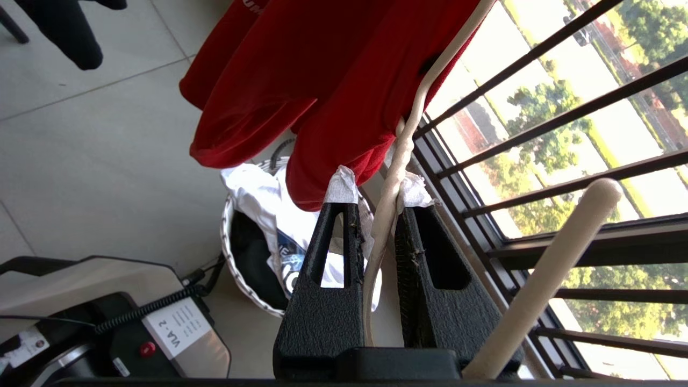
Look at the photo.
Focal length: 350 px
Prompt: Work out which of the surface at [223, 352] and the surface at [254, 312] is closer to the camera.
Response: The surface at [223, 352]

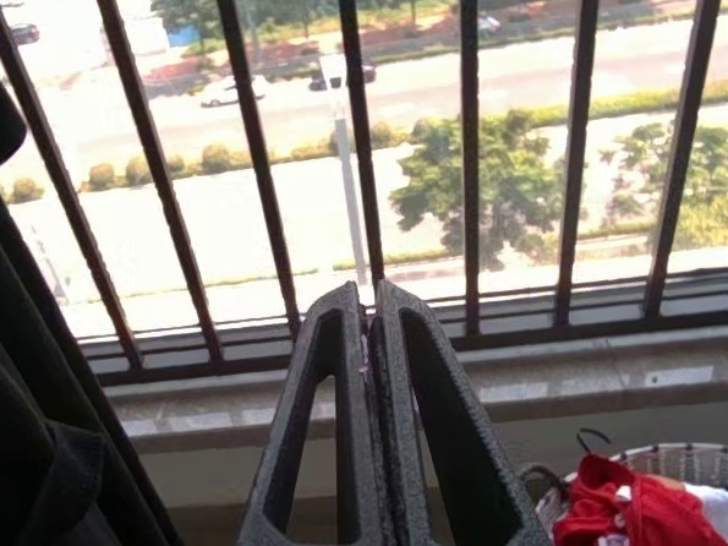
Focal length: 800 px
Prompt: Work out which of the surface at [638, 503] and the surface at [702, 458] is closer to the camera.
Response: The surface at [638, 503]

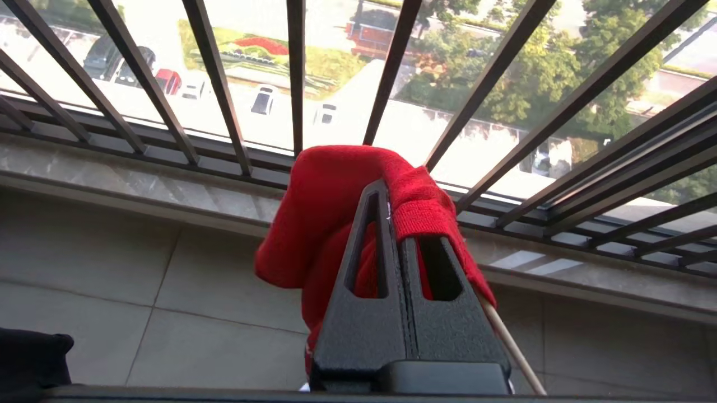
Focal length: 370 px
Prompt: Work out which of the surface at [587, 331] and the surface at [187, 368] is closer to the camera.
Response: The surface at [187, 368]

